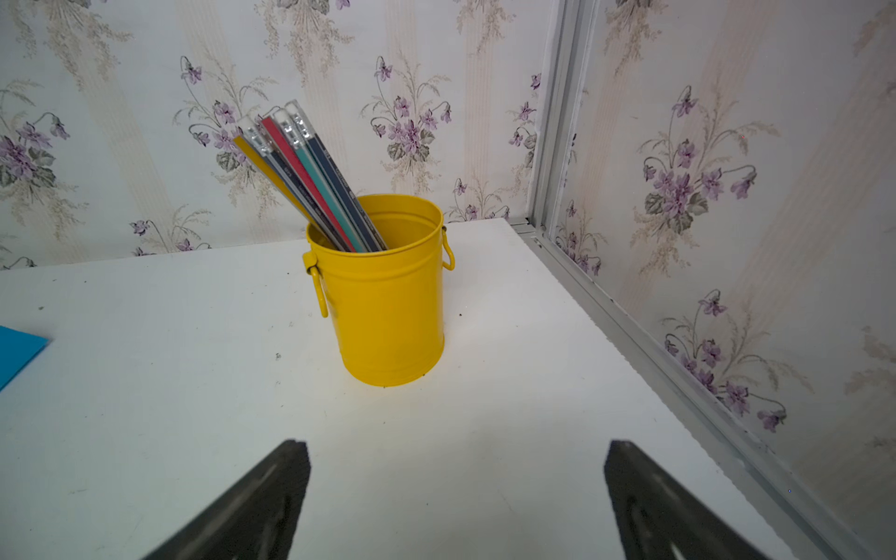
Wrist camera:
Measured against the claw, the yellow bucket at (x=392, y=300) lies left.
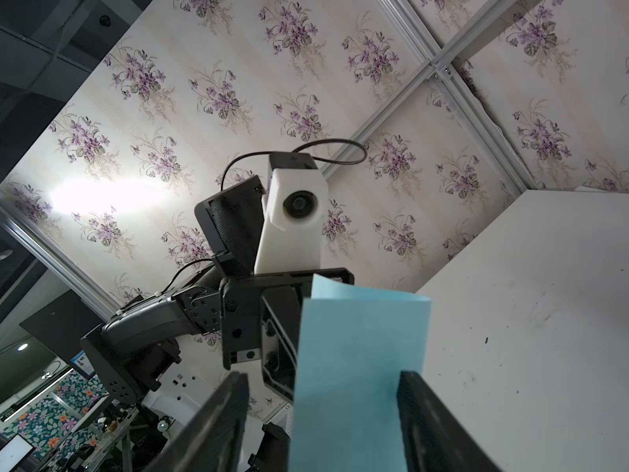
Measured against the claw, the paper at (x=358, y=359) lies right.
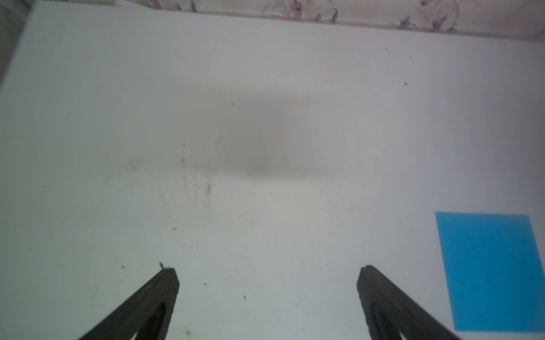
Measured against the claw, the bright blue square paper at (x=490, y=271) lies right.
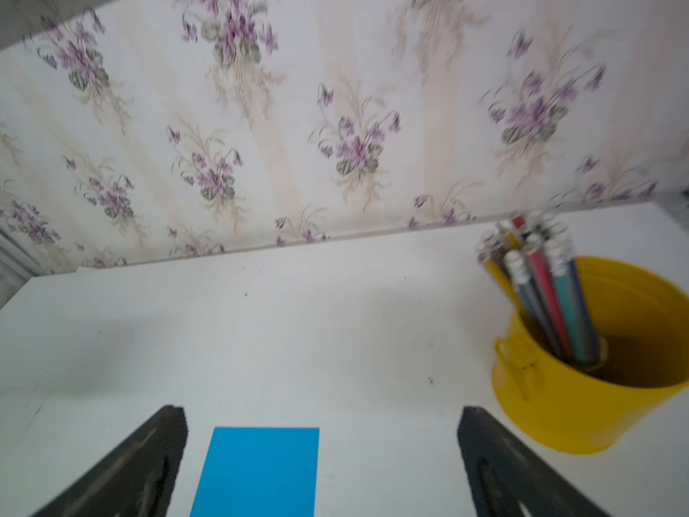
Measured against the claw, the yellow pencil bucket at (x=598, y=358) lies right.
